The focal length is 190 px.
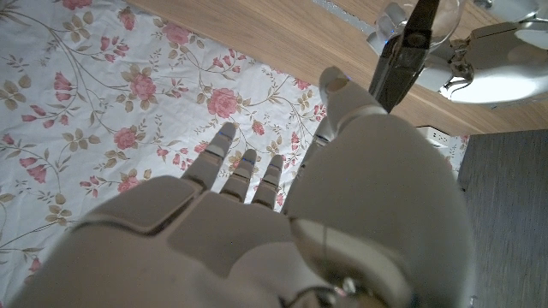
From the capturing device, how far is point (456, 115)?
61.5cm

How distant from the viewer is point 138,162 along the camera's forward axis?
0.476 m

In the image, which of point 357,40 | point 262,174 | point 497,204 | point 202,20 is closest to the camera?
point 357,40

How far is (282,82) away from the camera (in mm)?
598

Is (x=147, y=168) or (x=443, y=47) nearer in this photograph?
(x=443, y=47)

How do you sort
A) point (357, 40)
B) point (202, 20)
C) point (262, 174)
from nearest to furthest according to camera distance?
point (357, 40)
point (202, 20)
point (262, 174)

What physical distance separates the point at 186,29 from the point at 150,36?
88 millimetres

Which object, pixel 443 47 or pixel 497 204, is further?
pixel 497 204

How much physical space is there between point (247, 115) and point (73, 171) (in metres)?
0.428

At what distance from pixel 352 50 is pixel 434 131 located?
1.787ft

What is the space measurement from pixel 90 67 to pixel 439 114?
3.231 feet

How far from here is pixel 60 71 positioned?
0.416m

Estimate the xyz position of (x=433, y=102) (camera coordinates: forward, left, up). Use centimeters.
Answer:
(57.0, -46.8, 16.2)

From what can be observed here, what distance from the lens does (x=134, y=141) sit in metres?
0.473

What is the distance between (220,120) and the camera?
1.769 feet

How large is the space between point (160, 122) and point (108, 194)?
200 mm

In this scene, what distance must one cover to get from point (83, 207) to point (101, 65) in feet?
1.015

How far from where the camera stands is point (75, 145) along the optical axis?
17.20 inches

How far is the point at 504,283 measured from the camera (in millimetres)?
1274

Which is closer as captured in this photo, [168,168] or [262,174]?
[168,168]

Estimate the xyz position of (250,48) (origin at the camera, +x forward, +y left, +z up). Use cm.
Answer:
(50.8, 7.2, 27.7)

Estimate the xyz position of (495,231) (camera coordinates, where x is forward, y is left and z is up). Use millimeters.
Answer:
(1356, -1551, -465)

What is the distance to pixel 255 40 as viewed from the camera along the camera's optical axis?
47.2 cm
